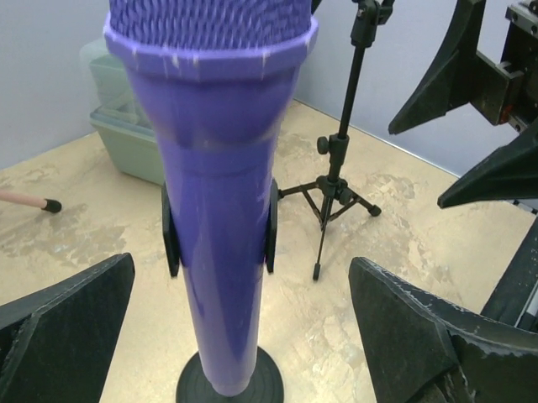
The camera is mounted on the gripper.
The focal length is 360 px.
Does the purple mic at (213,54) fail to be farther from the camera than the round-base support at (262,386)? Yes
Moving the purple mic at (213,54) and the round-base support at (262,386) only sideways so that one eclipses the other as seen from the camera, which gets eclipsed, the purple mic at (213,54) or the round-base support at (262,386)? The round-base support
